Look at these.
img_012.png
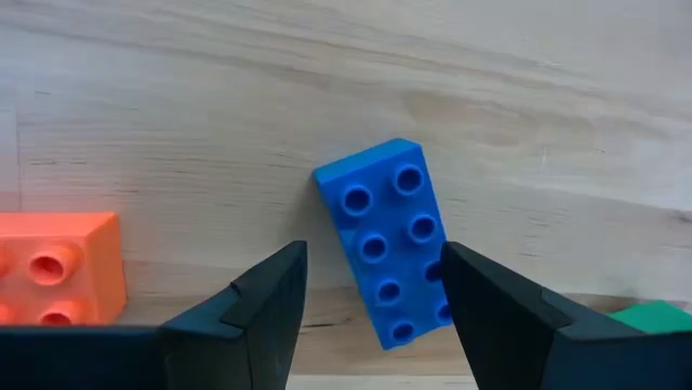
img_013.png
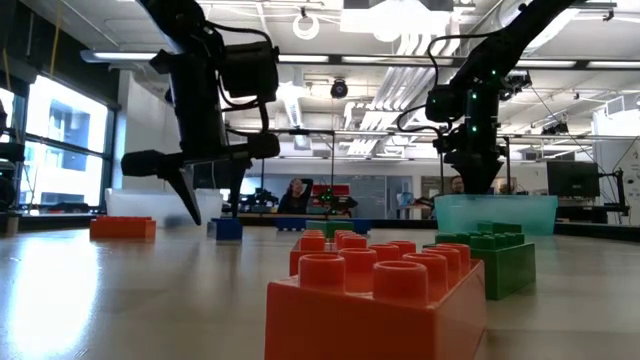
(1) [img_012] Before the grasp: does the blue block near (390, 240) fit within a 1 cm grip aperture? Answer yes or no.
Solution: No
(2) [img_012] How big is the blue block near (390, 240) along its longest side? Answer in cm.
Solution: About 6.5 cm
